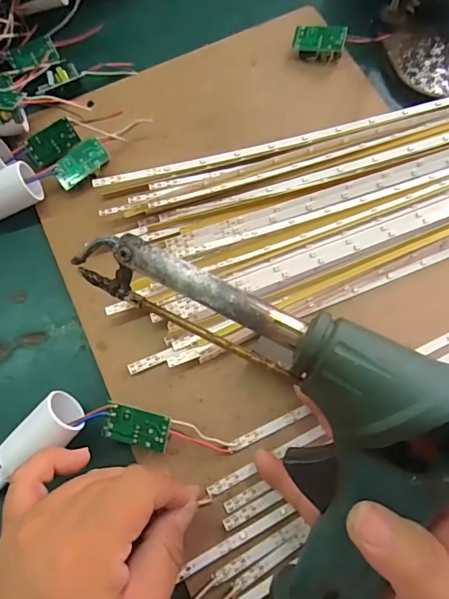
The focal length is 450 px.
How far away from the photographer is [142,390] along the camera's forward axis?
0.275 metres

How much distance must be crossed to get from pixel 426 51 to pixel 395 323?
221mm

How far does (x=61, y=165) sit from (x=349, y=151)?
0.653 ft

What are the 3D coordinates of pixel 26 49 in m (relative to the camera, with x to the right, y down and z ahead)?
(-0.150, -0.190, 0.344)

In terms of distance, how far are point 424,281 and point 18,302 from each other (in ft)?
0.880

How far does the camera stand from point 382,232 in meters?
0.293

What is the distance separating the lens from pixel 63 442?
25.1 cm

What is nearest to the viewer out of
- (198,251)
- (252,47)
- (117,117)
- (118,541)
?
(118,541)

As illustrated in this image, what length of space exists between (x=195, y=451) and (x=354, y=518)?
11.8 cm

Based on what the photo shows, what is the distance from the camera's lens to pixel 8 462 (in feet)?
0.805

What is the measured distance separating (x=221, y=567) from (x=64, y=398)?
0.127m

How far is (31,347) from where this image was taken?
0.292 meters

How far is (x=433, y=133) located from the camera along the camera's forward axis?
1.031 feet

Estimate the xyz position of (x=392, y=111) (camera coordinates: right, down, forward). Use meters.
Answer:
(0.122, -0.137, 0.330)

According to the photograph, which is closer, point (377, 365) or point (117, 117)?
point (377, 365)

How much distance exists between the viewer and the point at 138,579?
0.624 ft

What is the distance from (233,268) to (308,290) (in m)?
0.049

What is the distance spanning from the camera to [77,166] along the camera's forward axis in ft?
1.025

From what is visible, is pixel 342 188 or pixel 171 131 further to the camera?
pixel 171 131

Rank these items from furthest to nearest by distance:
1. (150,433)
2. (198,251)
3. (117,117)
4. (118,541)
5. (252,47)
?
(252,47)
(117,117)
(198,251)
(150,433)
(118,541)

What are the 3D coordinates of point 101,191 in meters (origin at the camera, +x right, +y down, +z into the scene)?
(-0.085, -0.075, 0.315)

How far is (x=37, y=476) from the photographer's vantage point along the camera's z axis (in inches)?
8.72

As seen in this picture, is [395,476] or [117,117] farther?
[117,117]
